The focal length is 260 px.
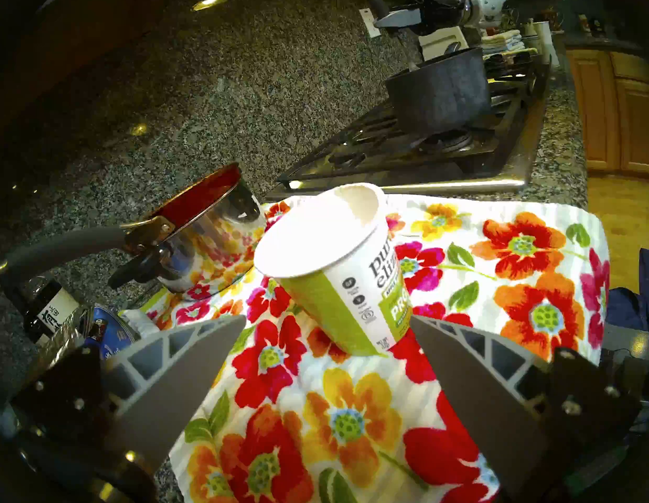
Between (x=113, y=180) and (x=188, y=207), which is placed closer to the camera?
(x=188, y=207)

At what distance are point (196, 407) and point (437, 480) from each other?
0.111 meters

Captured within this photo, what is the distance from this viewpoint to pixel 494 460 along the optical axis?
0.182 feet

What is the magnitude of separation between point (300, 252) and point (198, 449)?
0.158 metres

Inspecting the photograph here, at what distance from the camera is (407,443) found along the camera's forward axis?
0.120m

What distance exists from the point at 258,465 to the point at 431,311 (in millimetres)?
153

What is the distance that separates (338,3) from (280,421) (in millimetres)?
1099

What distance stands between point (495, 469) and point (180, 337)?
0.104m

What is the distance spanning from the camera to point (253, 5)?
1.787 feet

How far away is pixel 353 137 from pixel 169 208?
18.96 inches

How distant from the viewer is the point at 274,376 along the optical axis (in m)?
0.191

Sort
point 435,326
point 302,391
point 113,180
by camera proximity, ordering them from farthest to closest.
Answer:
point 113,180
point 302,391
point 435,326

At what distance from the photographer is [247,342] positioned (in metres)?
0.238

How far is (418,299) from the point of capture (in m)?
0.190

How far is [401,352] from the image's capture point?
163mm

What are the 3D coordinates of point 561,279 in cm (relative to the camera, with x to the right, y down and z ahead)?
(15.5, 1.9, 14.3)

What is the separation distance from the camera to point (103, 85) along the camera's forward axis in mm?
389

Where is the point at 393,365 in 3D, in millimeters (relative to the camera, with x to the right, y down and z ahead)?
(44, 74, 159)

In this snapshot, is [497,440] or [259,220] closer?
[497,440]

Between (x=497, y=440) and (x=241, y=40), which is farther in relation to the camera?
(x=241, y=40)

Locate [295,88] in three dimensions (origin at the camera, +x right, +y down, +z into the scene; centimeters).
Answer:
(-8.1, -45.3, 66.9)

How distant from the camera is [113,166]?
0.435 m

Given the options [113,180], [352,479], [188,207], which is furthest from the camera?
[113,180]
